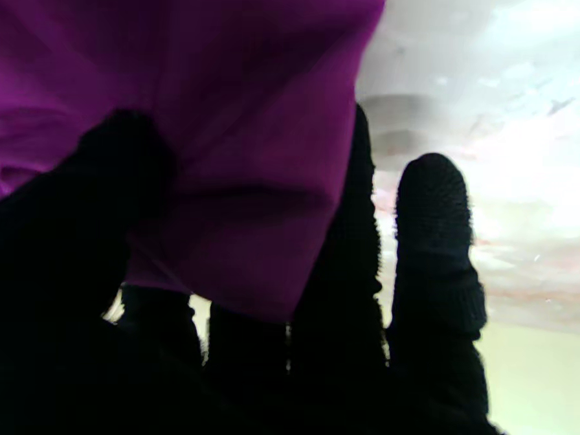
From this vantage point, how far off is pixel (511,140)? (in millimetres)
Estimated at 113 mm.

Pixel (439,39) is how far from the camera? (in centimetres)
Roughly 8.5 cm.

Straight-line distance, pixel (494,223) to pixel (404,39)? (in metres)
About 0.109 m.

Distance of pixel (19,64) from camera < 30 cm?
yes

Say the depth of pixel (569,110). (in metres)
Its depth is about 0.099 m.

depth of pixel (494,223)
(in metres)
The camera is 0.165 m from pixel (494,223).

